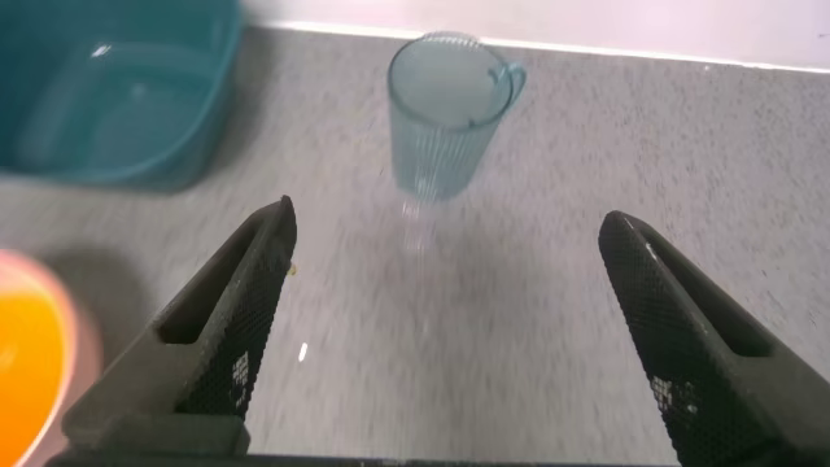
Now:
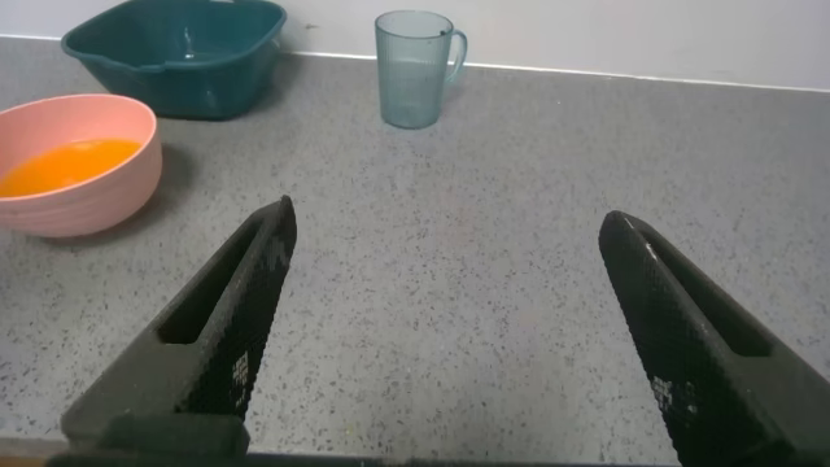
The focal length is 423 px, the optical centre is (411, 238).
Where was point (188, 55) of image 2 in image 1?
[104, 50]
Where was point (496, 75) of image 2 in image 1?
[550, 69]
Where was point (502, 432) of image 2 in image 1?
out of view
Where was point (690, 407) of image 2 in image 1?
on the gripper
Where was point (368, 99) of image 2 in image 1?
[375, 133]
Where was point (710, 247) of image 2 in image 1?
hidden
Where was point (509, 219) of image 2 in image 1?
[568, 384]
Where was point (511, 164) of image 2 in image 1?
[572, 270]
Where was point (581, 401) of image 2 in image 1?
out of view
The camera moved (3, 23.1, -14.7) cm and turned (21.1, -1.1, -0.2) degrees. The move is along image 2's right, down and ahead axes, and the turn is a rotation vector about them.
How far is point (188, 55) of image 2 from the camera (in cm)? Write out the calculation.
Same point in image 1: (104, 50)
Lens distortion: small
Corrected for the turn = (104, 50) rotated by (-21.1, 1.1, 0.2) degrees = (142, 217)
Shift in y = 217 - 55 = 162 px
Pixels from centre = 217 - 238 = -21 px
Depth = (focal length · move down - pixels from centre · move ahead) / shift = (423 · 23.1 - (-21) · (-14.7)) / 162 = (9771.3 - 308.7) / 162 = 9462.6 / 162 = 58.4 cm
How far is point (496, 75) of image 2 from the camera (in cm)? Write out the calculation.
Same point in image 1: (550, 69)
Lens distortion: small
Corrected for the turn = (550, 69) rotated by (-21.1, 1.1, 0.2) degrees = (549, 233)
Shift in y = 233 - 75 = 158 px
Pixels from centre = 233 - 238 = -5 px
Depth = (focal length · move down - pixels from centre · move ahead) / shift = (423 · 23.1 - (-5) · (-14.7)) / 158 = (9771.3 - 73.5) / 158 = 9697.8 / 158 = 61.4 cm
